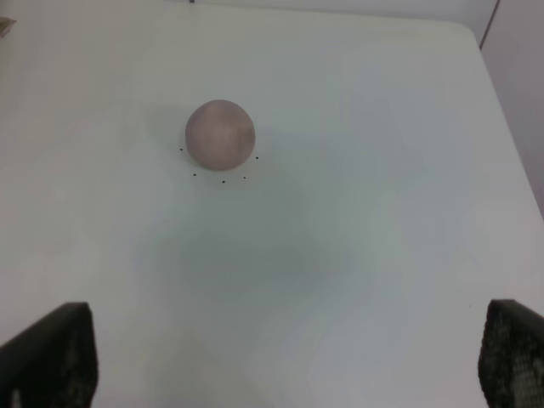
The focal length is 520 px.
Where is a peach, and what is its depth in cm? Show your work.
Pixel: (220, 134)
Edge pixels: (220, 99), (220, 170)
Size in pixels = 170 - 99 = 71 px
True size ≈ 5.6 cm
Distance from the camera = focal length * true size / size in pixels = 520 * 5.6 / 71 = 41.0 cm
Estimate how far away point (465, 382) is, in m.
0.339
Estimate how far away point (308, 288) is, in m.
0.375
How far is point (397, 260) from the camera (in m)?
0.397
